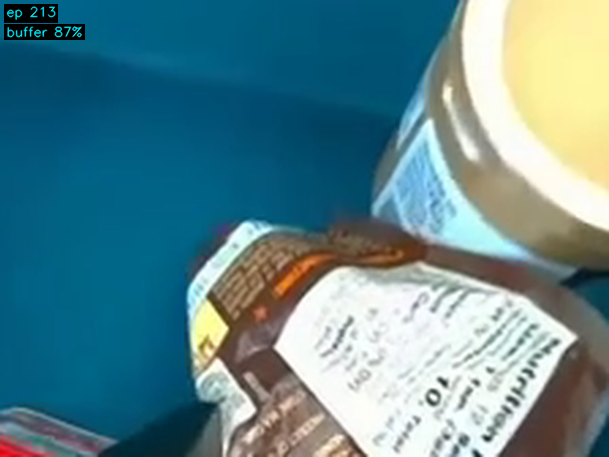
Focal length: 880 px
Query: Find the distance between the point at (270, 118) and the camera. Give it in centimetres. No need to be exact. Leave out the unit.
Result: 25
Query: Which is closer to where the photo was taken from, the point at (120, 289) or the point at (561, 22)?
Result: point at (561, 22)
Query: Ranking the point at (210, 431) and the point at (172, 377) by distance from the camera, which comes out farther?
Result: point at (172, 377)
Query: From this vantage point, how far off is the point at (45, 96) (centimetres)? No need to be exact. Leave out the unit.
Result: 24
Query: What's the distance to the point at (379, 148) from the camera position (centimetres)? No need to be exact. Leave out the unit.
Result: 24
